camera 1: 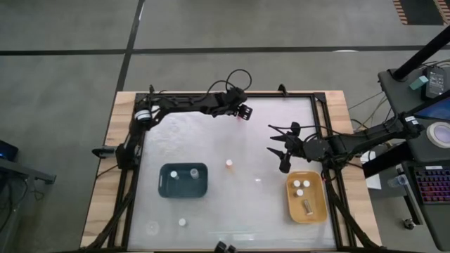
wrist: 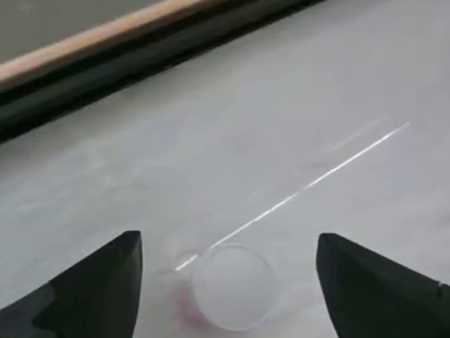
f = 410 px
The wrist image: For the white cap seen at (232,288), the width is 0.038 m.
